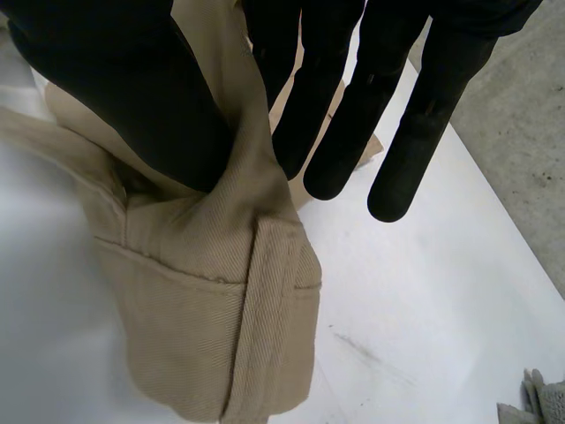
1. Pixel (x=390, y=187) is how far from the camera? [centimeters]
Close to 12.0 cm.
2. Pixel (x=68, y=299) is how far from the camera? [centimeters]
Close to 15.2 cm.
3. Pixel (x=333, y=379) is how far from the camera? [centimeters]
Close to 20.9 cm.
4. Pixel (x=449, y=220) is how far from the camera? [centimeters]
Close to 42.2 cm.
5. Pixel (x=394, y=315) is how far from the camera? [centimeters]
Close to 27.0 cm.
